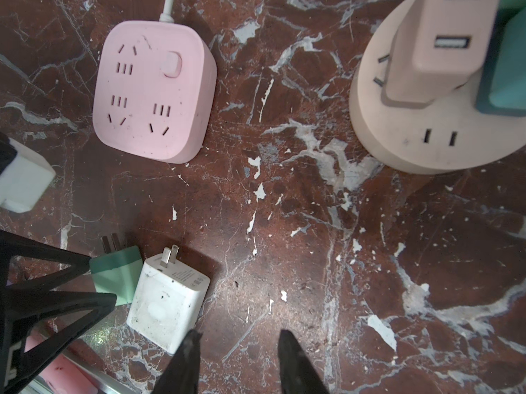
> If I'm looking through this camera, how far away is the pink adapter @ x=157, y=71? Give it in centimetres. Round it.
It's about 19 cm away.
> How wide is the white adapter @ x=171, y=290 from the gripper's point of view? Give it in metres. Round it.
I'd put it at 0.06 m.
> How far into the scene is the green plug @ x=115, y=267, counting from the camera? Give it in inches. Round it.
8 in, roughly.
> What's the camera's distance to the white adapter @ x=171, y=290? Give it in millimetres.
190 mm.
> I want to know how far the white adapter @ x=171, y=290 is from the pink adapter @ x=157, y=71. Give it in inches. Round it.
Estimated: 6 in.
